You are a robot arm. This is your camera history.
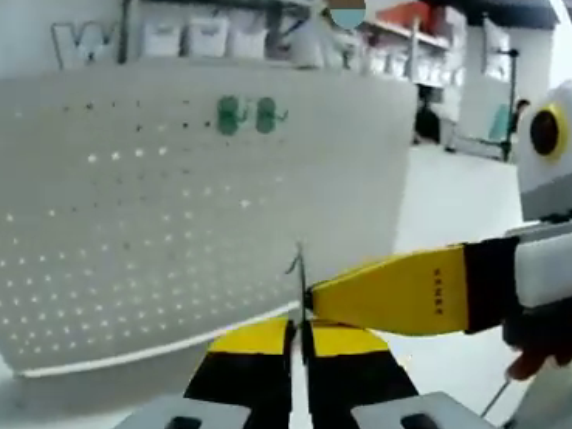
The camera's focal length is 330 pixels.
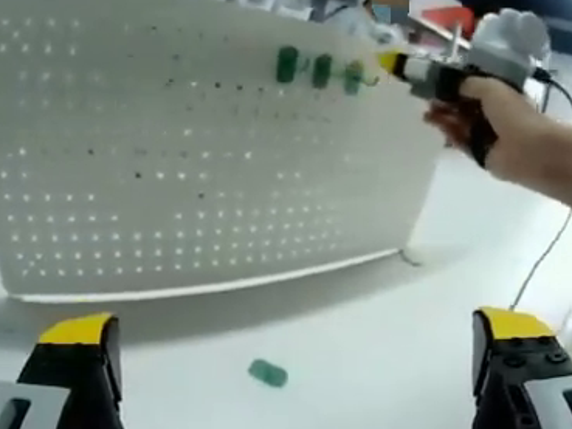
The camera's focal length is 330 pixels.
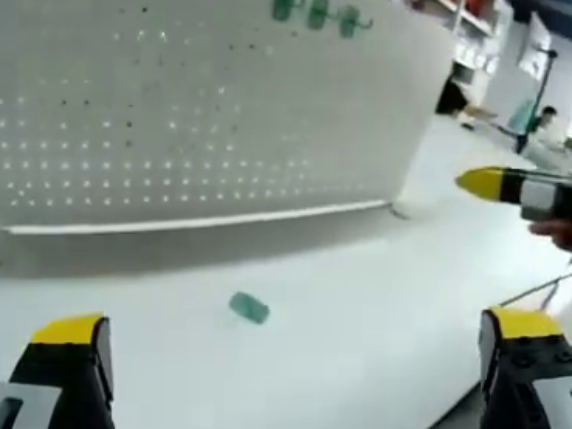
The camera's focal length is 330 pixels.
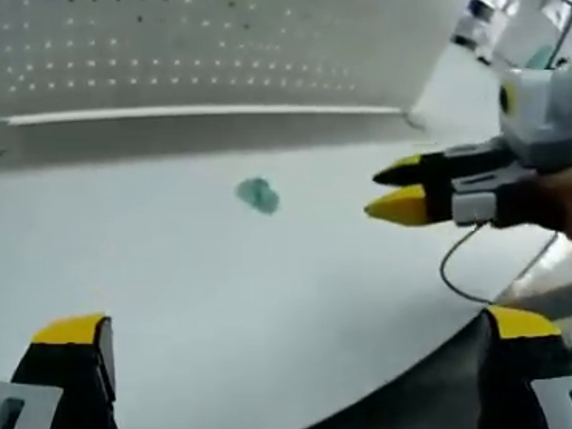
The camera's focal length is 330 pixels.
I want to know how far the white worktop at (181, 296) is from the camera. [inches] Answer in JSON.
{"answer_in": 10.0}
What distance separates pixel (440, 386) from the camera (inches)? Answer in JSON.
{"answer_in": 10.1}
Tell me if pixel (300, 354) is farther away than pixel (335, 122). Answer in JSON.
{"answer": false}
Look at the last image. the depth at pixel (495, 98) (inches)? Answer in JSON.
{"answer_in": 40.8}
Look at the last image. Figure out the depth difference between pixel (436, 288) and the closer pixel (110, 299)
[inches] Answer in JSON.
{"answer_in": 4.2}
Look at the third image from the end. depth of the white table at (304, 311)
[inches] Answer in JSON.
{"answer_in": 18.2}
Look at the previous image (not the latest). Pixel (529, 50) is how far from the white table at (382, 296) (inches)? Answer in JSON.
{"answer_in": 81.1}
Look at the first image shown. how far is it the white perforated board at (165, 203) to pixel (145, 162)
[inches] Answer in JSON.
{"answer_in": 2.1}
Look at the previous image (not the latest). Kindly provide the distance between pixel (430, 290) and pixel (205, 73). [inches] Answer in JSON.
{"answer_in": 17.1}
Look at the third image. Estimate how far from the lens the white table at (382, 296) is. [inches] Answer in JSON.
{"answer_in": 17.1}
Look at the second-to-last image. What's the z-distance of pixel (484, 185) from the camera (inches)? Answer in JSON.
{"answer_in": 10.2}
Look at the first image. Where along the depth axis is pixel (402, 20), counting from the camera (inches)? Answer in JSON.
{"answer_in": 138.6}
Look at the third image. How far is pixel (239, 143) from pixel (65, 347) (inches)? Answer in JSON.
{"answer_in": 14.3}
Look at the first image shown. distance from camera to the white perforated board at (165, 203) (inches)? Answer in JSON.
{"answer_in": 13.9}
